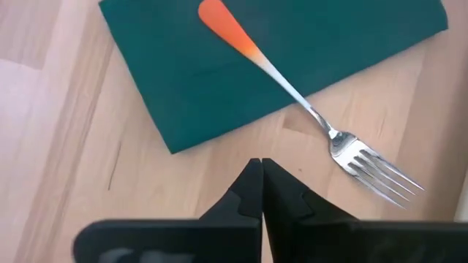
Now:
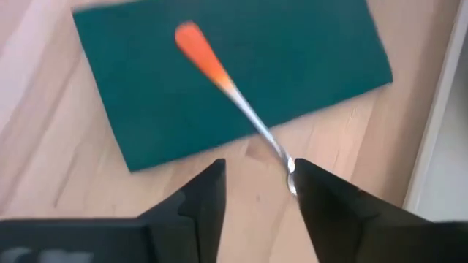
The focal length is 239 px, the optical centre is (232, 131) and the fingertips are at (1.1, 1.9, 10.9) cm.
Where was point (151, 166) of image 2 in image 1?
[190, 147]
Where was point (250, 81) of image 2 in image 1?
[281, 50]
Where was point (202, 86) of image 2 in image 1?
[232, 62]
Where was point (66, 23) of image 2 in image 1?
[95, 14]
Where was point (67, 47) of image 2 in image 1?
[99, 38]
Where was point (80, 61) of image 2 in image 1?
[113, 49]
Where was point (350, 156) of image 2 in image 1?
[399, 119]
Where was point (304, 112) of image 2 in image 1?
[344, 76]
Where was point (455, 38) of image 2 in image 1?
out of view
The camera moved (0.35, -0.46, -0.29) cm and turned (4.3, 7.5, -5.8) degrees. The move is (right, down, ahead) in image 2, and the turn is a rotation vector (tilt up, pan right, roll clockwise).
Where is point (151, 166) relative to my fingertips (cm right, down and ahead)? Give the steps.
Same point in image 1: (190, 147)
Lens distortion: small
With the camera's turn undone = (190, 147) rotated by (-4.3, -7.5, 5.8) degrees = (154, 160)
Parallax in y = 160 - 166 = -6 px, too small to triangulate
Depth ≈ 15.9 cm
Right of the camera = (x - centre x) · depth / focal length = (151 - 232) · 15.9 / 239 = -5.4 cm
Down from the camera = (y - centre y) · depth / focal length = (166 - 131) · 15.9 / 239 = 2.3 cm
From the fingertips = (right, down, depth) - fingertips = (-5.4, 2.3, 15.9) - (1.1, 1.9, 10.9) = (-6.5, 0.4, 5.0) cm
Is that point where the fingertips would close? no
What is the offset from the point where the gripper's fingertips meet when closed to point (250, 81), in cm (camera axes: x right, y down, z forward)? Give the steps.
Same point in image 1: (281, 50)
Lens distortion: small
With the camera's turn undone = (281, 50) rotated by (-4.3, -7.5, 5.8) degrees = (255, 74)
Parallax in y = 74 - 81 = -7 px, too small to triangulate
Depth ≈ 17.8 cm
Right of the camera = (x - centre x) · depth / focal length = (250 - 232) · 17.8 / 239 = 1.3 cm
Down from the camera = (y - centre y) · depth / focal length = (81 - 131) · 17.8 / 239 = -3.7 cm
From the fingertips = (right, down, depth) - fingertips = (1.3, -3.7, 17.8) - (1.1, 1.9, 10.9) = (0.2, -5.6, 6.9) cm
Is that point where the fingertips would close? no
